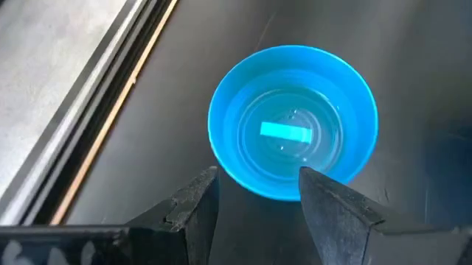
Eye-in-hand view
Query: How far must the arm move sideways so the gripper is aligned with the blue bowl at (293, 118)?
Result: Right: 3.9 centimeters.
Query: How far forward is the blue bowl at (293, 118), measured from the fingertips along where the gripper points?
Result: ~10.8 centimeters.
